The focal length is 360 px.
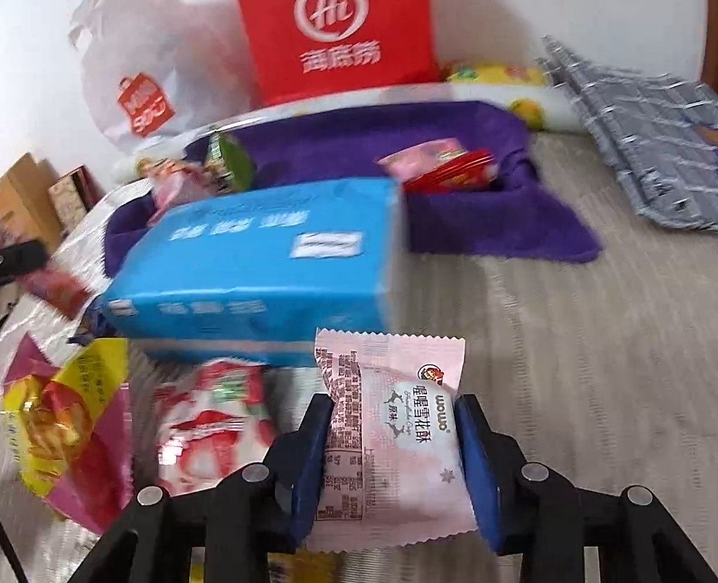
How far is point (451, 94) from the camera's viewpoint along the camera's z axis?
1.092 ft

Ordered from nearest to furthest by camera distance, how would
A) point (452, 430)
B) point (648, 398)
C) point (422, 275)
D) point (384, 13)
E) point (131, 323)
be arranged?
point (452, 430), point (648, 398), point (131, 323), point (422, 275), point (384, 13)

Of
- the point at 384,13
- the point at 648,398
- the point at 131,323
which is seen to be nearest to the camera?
the point at 648,398

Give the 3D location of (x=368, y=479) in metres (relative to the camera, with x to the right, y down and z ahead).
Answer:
(0.002, 0.051, 0.090)

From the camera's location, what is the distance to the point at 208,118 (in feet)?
1.368

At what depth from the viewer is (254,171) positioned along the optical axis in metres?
0.328

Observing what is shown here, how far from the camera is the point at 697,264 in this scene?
0.546ft

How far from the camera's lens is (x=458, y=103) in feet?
1.059

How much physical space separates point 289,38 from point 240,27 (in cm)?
15.2

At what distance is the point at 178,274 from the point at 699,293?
0.957 ft

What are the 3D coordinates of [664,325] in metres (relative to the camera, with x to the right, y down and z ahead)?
(0.164, 0.016, 0.144)

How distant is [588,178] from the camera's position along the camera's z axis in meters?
0.258

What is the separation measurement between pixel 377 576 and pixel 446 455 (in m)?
0.058

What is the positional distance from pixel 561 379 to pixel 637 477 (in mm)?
58

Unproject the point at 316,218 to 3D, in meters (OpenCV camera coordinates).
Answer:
(-0.019, -0.031, 0.154)

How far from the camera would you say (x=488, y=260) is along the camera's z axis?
0.203m

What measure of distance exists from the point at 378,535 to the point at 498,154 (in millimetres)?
239

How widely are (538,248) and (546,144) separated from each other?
0.626 feet

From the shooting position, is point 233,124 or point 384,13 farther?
point 233,124

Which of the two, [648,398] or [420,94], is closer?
[648,398]

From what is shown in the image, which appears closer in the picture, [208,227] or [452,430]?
[452,430]

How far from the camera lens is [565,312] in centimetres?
16.6

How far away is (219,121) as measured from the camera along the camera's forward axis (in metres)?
0.425
